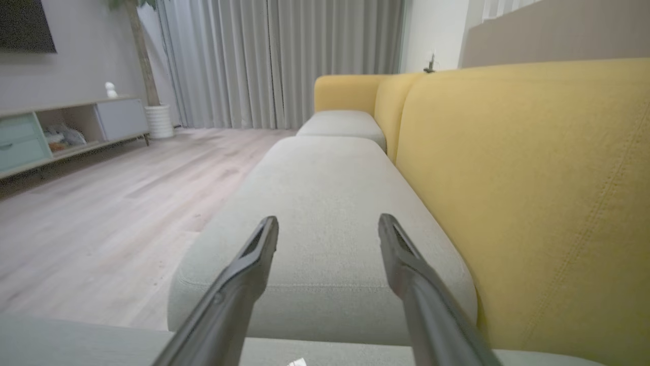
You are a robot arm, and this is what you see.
Camera-to-point at (x=384, y=319) range (m)?
Somewhere near 0.40m.
The point at (x=180, y=176) — depth (m)?
It's about 1.77m away.
How far apart, point to point, are the point at (x=305, y=13) and the point at (x=80, y=227) (m)?
That's roughly 2.99m.
Guess how far the point at (x=305, y=13) is from the lens. [m]
Roughly 2.82m.
